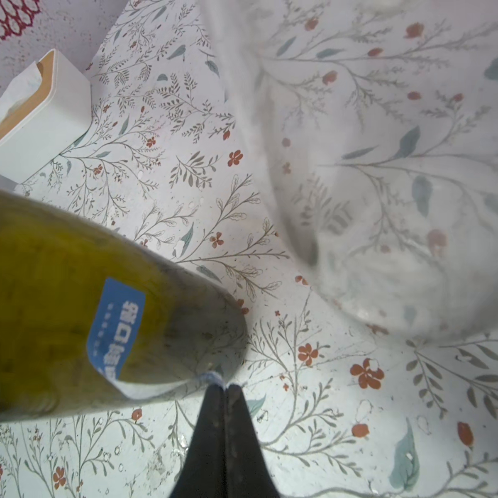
Query: What's the grasp width for the blue label near (118,315)?
Result: Edge to edge, the blue label near (118,315) spans 0.7 inches.
Query: How far does the camera sit from the blue label near (118,315)?
Result: The range from the camera to the blue label near (118,315) is 4.0 inches.
